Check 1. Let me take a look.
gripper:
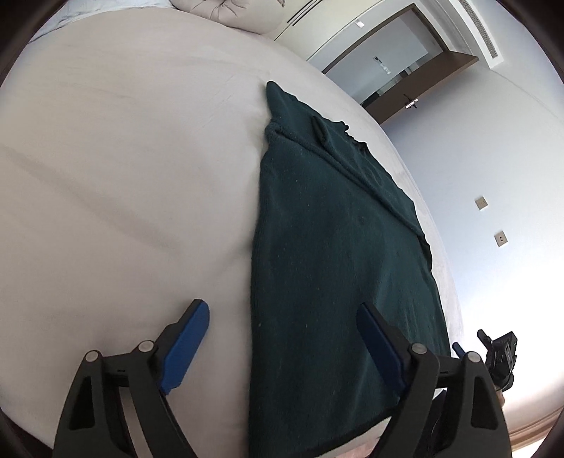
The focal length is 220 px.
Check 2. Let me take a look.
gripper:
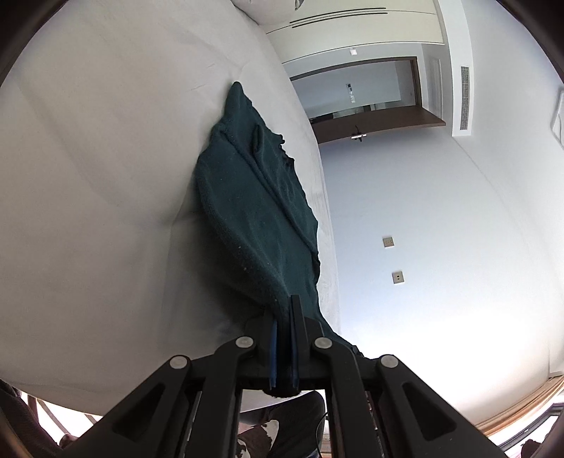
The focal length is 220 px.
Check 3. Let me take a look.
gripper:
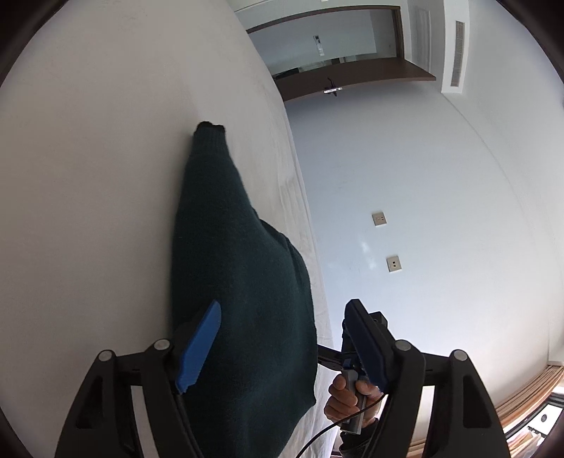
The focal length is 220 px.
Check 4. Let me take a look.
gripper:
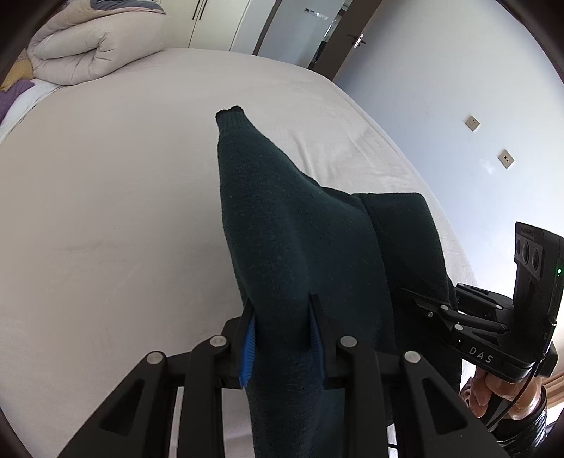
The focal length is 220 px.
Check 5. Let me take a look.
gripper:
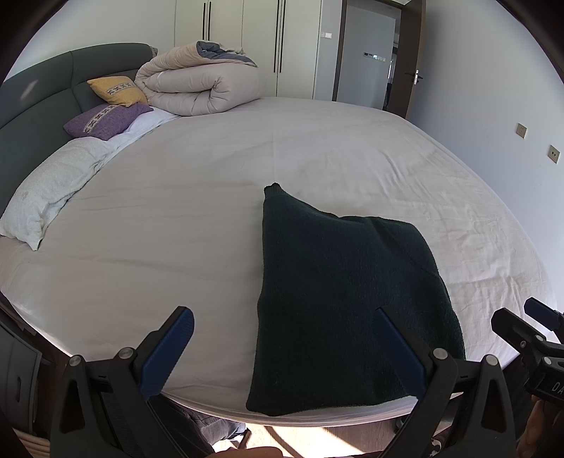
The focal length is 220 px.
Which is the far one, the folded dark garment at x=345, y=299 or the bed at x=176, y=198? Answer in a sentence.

The bed is the more distant one.

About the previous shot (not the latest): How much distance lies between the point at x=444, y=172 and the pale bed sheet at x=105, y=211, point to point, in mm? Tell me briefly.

Estimated: 1553 millimeters.

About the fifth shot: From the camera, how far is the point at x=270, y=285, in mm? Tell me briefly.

231 millimeters, roughly.

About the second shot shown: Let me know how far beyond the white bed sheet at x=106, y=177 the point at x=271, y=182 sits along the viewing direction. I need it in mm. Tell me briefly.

277 millimeters more distance.

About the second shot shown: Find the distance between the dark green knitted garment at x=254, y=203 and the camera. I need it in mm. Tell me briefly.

Maybe 321 millimeters.

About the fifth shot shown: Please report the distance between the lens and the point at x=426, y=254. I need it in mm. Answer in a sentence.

The depth is 261 millimeters.

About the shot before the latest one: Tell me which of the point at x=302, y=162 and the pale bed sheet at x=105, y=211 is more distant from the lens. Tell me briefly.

Farther: the point at x=302, y=162

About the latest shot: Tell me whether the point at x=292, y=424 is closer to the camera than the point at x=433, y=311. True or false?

True.

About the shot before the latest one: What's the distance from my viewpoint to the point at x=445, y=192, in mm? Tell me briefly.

Roughly 1048 millimeters from the viewpoint.

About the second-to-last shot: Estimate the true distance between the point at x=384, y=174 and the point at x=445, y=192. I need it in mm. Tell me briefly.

Just about 934 millimeters.

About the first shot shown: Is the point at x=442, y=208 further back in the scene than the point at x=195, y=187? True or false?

True.

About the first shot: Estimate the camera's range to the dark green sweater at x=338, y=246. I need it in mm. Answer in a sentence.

The depth is 195 millimeters.

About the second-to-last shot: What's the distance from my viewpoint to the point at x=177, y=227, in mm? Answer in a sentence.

Its depth is about 243 millimeters.

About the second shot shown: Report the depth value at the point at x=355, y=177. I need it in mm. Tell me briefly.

Roughly 2006 millimeters from the viewpoint.

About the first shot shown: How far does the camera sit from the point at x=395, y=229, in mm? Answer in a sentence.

Its depth is about 343 millimeters.

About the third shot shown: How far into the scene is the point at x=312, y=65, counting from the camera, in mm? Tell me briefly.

Looks like 2659 millimeters.

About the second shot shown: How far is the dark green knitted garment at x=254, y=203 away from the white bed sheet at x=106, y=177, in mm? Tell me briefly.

Somewhere around 226 millimeters.

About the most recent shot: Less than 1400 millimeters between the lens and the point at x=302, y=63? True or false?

False.

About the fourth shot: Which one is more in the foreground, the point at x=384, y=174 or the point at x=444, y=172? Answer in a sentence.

The nearer one is the point at x=384, y=174.

